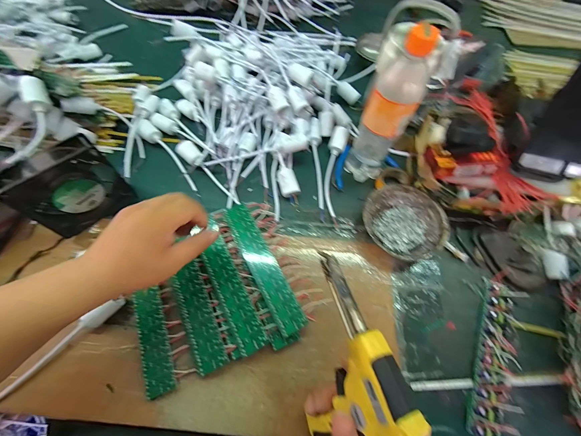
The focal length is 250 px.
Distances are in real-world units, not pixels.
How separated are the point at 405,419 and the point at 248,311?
0.202m

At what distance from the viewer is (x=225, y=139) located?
1.496 ft

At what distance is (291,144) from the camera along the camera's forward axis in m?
0.434

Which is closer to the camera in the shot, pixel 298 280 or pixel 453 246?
pixel 298 280

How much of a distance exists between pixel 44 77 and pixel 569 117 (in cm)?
80.2

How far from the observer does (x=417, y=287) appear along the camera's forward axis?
381mm

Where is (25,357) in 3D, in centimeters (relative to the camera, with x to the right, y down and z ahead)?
(-25.3, 13.3, 23.7)

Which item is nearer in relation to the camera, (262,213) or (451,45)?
(262,213)

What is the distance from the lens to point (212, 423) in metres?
0.301

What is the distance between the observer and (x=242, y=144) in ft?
1.509

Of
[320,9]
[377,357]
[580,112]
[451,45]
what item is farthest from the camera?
[320,9]

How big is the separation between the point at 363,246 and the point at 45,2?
0.977m

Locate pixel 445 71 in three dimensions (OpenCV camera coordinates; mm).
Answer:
(286, -270, 457)

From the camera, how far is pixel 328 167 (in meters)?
0.468

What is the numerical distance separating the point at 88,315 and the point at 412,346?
0.443 metres

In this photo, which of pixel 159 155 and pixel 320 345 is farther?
pixel 159 155

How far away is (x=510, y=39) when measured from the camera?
693mm

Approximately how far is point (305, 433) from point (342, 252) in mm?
234

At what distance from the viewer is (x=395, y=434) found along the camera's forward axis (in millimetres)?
186

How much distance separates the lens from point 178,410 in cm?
30.3

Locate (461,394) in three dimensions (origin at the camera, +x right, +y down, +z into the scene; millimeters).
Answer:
(223, 231, 324)

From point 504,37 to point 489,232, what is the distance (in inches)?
26.18

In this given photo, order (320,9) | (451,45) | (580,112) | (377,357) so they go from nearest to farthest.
(377,357)
(580,112)
(451,45)
(320,9)
